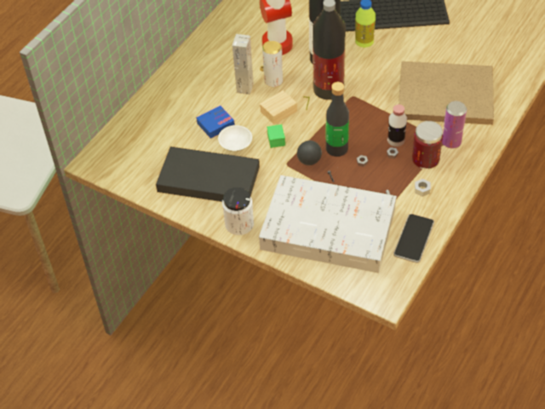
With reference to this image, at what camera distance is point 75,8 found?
2508mm

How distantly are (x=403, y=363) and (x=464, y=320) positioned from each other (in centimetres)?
26.3

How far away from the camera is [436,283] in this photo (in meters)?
3.450

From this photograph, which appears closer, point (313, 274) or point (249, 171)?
point (313, 274)

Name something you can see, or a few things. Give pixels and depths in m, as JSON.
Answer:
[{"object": "box", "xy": [444, 87], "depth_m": 2.843}]

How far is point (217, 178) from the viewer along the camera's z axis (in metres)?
2.653

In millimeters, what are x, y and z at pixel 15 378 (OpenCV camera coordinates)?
(-822, 558, 3280)

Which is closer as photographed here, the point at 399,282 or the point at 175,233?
the point at 399,282

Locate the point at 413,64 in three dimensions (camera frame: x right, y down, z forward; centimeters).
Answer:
(40.0, -39.8, 290.6)

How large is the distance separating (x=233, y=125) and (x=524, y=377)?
1.244 m

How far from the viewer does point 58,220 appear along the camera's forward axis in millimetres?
3685

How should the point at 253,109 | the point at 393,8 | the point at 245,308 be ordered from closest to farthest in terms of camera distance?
1. the point at 253,109
2. the point at 393,8
3. the point at 245,308

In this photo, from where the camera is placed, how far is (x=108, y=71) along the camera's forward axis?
108.06 inches

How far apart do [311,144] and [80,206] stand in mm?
697

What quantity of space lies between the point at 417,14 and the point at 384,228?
33.28 inches

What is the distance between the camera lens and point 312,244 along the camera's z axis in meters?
2.481

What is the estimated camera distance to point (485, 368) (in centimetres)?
323.8

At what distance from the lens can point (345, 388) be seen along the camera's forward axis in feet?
10.535
